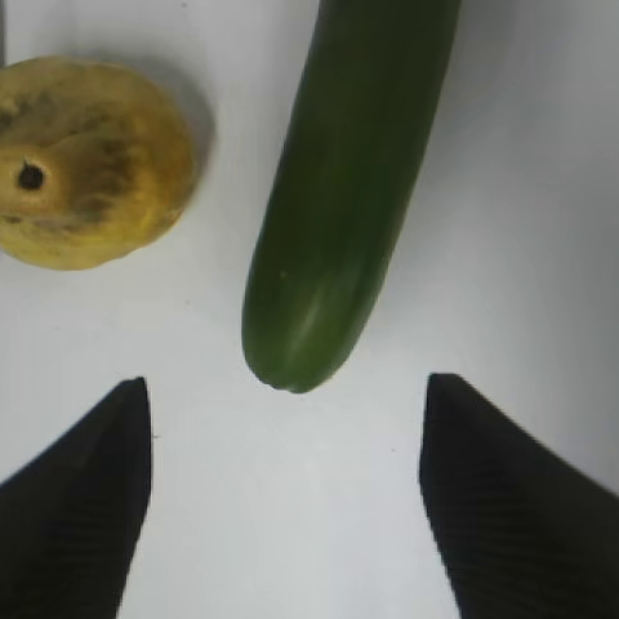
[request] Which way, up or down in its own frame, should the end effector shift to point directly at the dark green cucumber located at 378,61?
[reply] Up.
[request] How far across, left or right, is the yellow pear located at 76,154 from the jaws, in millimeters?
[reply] Left by 51 millimeters.
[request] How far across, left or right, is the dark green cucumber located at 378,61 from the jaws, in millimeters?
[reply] Right by 29 millimeters.
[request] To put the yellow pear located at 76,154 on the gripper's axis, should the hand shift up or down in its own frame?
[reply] Up.
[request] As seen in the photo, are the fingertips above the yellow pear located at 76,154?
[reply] No.
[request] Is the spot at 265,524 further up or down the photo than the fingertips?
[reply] Down.
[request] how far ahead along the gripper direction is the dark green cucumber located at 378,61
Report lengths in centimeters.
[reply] 9 centimeters.
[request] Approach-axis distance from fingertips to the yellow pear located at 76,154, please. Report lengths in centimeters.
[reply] 6 centimeters.
